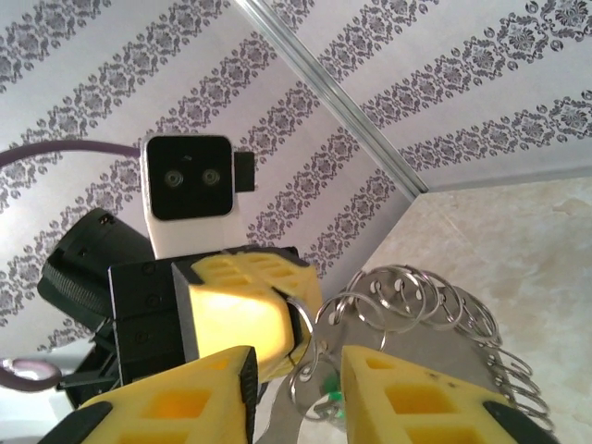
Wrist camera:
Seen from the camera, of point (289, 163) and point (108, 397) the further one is point (289, 163).
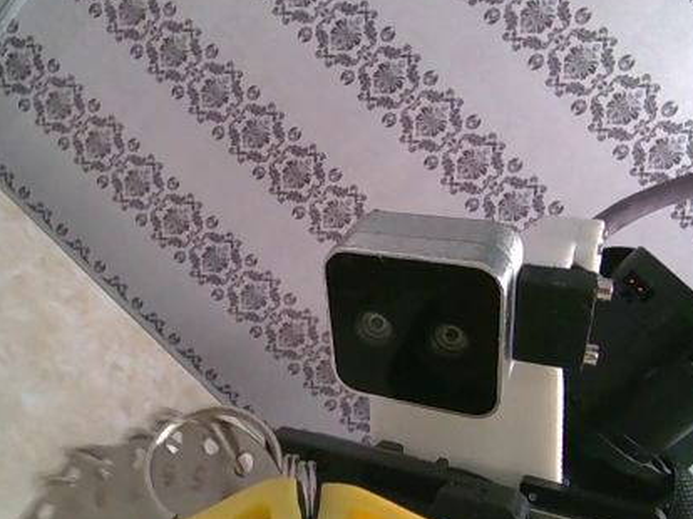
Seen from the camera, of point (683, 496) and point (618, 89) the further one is point (618, 89).
